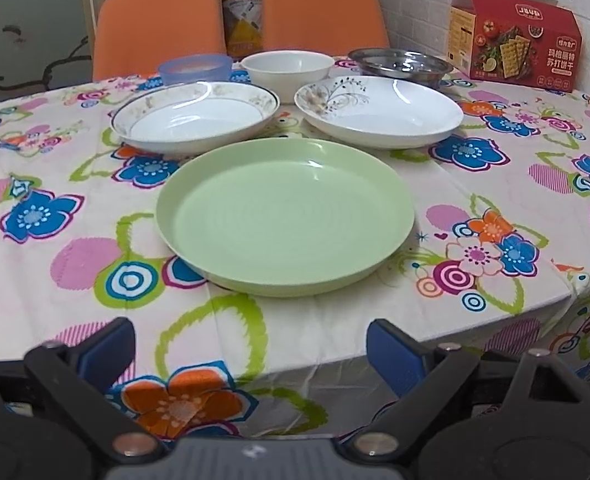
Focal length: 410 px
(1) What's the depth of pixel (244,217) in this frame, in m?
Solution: ~0.297m
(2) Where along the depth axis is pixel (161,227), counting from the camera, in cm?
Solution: ~25.8cm
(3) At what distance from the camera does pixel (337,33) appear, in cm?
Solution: ~105.0cm
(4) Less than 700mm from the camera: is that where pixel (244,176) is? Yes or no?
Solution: yes
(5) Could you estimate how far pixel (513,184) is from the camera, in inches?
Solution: ~13.4in
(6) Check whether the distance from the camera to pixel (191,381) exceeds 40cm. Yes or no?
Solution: no
